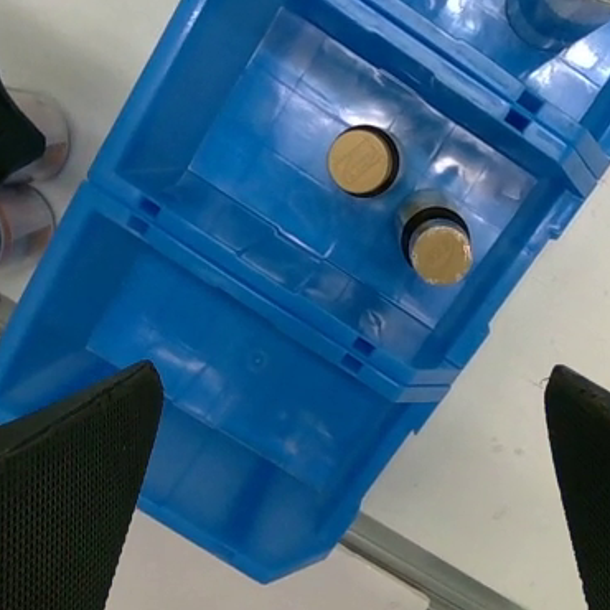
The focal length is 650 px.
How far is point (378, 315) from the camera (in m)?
0.45
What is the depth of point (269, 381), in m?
0.47
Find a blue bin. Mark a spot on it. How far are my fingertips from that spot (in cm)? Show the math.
Where the fingertips would meet: at (350, 378), depth ≈ 14.9 cm
Blue bin: at (276, 441), depth ≈ 47.8 cm
Ahead = object depth - fingertip depth = 47.8 - 14.9 = 32.9 cm
Right of the fingertips ≈ -6.9 cm
Down from the fingertips ≈ 8.3 cm
Distance = sqrt(ahead^2 + right^2 + down^2) = sqrt(32.9^2 + (-6.9)^2 + 8.3^2) = 34.6 cm
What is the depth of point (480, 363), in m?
0.46
